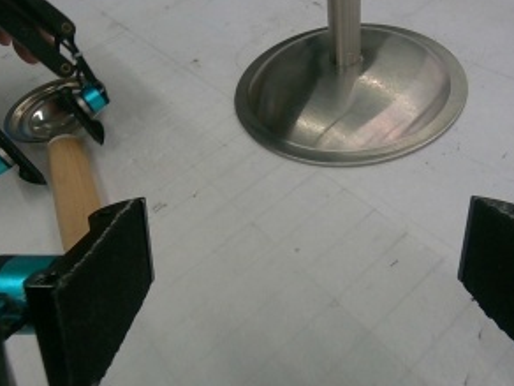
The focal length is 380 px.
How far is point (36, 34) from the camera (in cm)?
21.2
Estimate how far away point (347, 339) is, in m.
0.154
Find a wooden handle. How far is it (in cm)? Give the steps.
Position in the image: (74, 189)
Edge pixels: (53, 194), (96, 187)
Size in pixels = sqrt((96 - 53)^2 + (194 - 187)^2) = 44 px
True size ≈ 2.3 cm
Distance = focal length * true size / size in pixels = 380 * 2.3 / 44 = 19.9 cm
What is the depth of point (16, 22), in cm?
20.7
